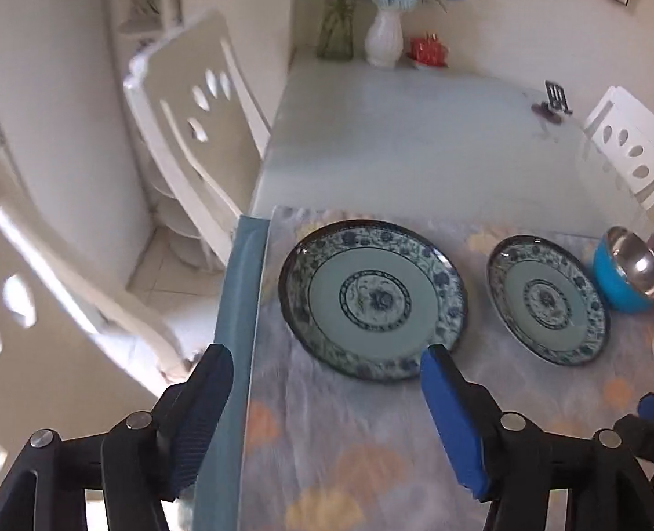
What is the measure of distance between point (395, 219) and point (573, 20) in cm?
93.7

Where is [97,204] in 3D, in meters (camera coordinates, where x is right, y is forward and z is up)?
(-0.693, 0.905, 0.182)

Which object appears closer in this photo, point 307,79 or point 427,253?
point 427,253

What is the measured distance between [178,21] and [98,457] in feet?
2.680

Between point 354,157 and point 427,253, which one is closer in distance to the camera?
point 427,253

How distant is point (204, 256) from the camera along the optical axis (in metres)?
1.222

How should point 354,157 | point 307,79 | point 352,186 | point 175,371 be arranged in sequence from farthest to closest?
point 307,79 → point 175,371 → point 354,157 → point 352,186

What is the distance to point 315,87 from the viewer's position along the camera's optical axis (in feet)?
2.099

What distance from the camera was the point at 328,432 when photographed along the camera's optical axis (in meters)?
0.245

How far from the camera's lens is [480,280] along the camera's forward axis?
354 millimetres

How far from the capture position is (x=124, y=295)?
1.376 ft

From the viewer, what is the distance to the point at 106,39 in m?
0.708

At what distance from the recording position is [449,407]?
8.6 centimetres

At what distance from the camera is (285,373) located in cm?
27.3

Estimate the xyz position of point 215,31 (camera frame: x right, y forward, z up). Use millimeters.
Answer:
(-196, 508, 411)

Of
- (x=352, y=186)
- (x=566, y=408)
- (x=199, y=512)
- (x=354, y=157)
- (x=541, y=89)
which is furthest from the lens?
(x=541, y=89)

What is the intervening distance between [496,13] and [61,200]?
1237mm

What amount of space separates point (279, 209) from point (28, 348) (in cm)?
31.3

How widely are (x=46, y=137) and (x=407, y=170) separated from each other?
801 mm

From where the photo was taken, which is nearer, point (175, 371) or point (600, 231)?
point (600, 231)

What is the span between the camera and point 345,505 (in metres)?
0.211

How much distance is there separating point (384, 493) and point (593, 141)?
3.381 ft

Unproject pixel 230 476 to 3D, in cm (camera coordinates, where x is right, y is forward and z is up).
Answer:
(-6.8, 21.5, -15.0)
